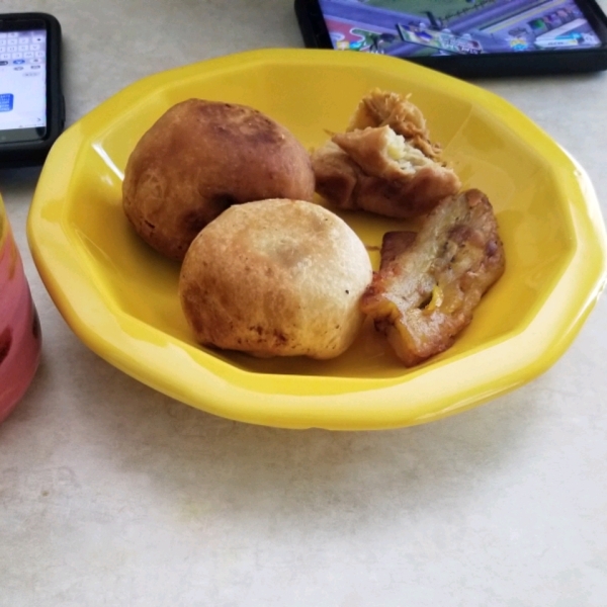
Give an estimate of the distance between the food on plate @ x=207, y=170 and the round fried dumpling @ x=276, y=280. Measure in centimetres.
Approximately 5.9cm.
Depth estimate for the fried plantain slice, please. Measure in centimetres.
About 43.0cm.
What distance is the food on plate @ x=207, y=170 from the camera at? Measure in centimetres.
It's about 41.4cm away.
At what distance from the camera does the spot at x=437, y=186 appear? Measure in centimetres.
Somewhere near 46.0cm.
